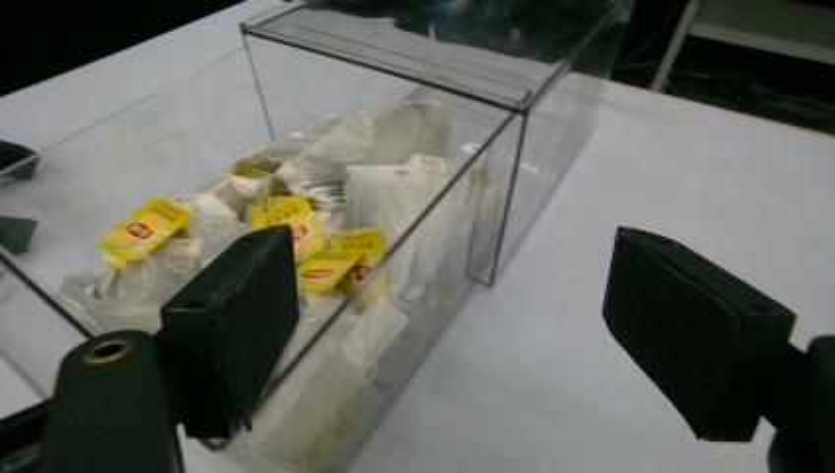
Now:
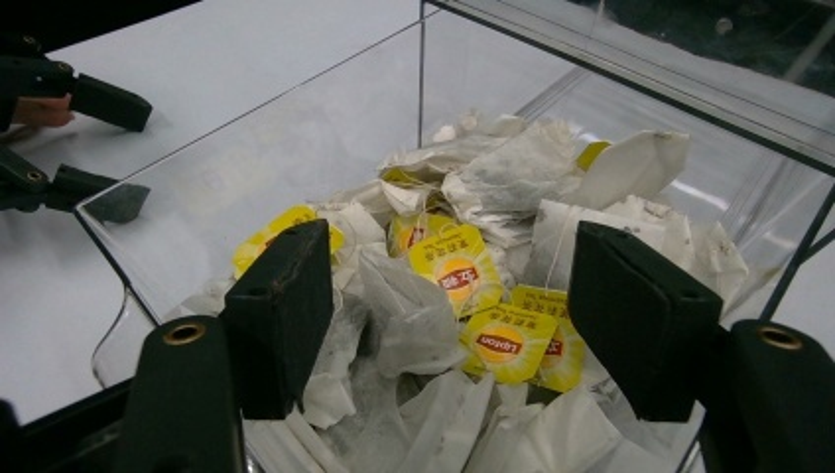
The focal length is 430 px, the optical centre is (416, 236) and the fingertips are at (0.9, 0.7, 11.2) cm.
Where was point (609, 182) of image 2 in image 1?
[394, 145]
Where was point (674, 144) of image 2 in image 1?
[433, 111]
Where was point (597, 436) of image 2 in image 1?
[387, 320]
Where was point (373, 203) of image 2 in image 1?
[224, 193]
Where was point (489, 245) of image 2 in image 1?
[317, 210]
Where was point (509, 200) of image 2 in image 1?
[328, 173]
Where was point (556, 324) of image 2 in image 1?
[362, 253]
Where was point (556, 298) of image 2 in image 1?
[362, 235]
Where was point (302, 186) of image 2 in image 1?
[164, 187]
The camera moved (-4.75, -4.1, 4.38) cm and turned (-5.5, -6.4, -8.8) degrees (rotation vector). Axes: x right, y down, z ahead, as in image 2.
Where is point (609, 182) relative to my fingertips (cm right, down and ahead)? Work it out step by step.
In image 1: (394, 145)
Lens distortion: small
Without the rotation = (394, 145) rotated by (5.5, 6.4, 8.8) degrees = (460, 102)
Disparity in x = 460 - 609 = -149 px
Pixels from centre = 460 - 416 = 44 px
Depth = (focal length × move right - pixels from centre × move ahead) / disparity = (430 × (-4.75) - 44 × 4.38) / (-149) = (-2042.5 - 192.72) / (-149) = -2235.22 / (-149) = 15.0 cm
Right of the camera = (x - centre x) × depth / focal length = (609 - 416) × 15.0 / 430 = 6.7 cm
Down from the camera = (y - centre y) × depth / focal length = (182 - 236) × 15.0 / 430 = -1.9 cm
Offset = (right, down, depth) - fingertips = (6.7, -1.9, 15.0) - (0.9, 0.7, 11.2) = (5.8, -2.6, 3.8) cm
Is that point where the fingertips would close? no
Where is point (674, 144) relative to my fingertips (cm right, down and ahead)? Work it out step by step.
In image 1: (433, 111)
Lens distortion: small
Without the rotation = (433, 111) rotated by (5.5, 6.4, 8.8) degrees = (506, 71)
Disparity in x = 506 - 674 = -168 px
Pixels from centre = 506 - 416 = 90 px
Depth = (focal length × move right - pixels from centre × move ahead) / disparity = (430 × (-4.75) - 90 × 4.38) / (-168) = (-2042.5 - 394.2) / (-168) = -2436.7 / (-168) = 14.5 cm
Right of the camera = (x - centre x) × depth / focal length = (674 - 416) × 14.5 / 430 = 8.7 cm
Down from the camera = (y - centre y) × depth / focal length = (144 - 236) × 14.5 / 430 = -3.1 cm
Offset = (right, down, depth) - fingertips = (8.7, -3.1, 14.5) - (0.9, 0.7, 11.2) = (7.8, -3.8, 3.3) cm
Is that point where the fingertips would close? no
